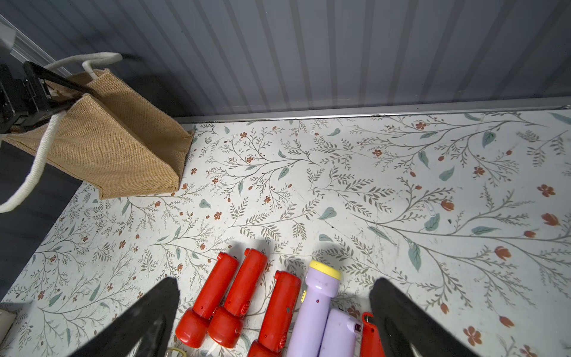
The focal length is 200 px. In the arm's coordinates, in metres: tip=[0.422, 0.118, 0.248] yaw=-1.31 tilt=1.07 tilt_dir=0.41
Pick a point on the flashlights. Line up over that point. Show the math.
Flashlights: pixel (216, 294)
Going straight down, the gripper lands at: (321, 308)
Error right in the picture ~ -0.157 m
Error up in the picture ~ 0.019 m
Picture right, in the arm's axes = (cos(yaw), sin(yaw)) = (cos(-1.31), sin(-1.31)) = (0.258, -0.966)
Picture up, in the arm's axes = (-sin(yaw), cos(yaw)) = (0.966, 0.258)
Move = error right * picture right + error up * picture up = -0.157 * (0.258, -0.966) + 0.019 * (0.966, 0.258) = (-0.022, 0.157) m
Target = tip + move = (0.422, 0.118) + (-0.022, 0.157) = (0.400, 0.275) m
Distance to move = sqrt((-0.022)**2 + 0.157**2) = 0.159 m
Lined up before the move (within 0.02 m)? 0.159 >= 0.02, so no
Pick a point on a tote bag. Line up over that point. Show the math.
Tote bag: pixel (123, 145)
Going straight down, the gripper lands at: (321, 308)
Error right in the picture ~ -0.341 m
Error up in the picture ~ 0.250 m
Picture right, in the arm's axes = (cos(yaw), sin(yaw)) = (cos(-1.31), sin(-1.31)) = (0.258, -0.966)
Picture up, in the arm's axes = (-sin(yaw), cos(yaw)) = (0.966, 0.258)
Move = error right * picture right + error up * picture up = -0.341 * (0.258, -0.966) + 0.250 * (0.966, 0.258) = (0.154, 0.394) m
Target = tip + move = (0.422, 0.118) + (0.154, 0.394) = (0.576, 0.512) m
Distance to move = sqrt(0.154**2 + 0.394**2) = 0.423 m
Lined up before the move (within 0.02 m)? 0.423 >= 0.02, so no
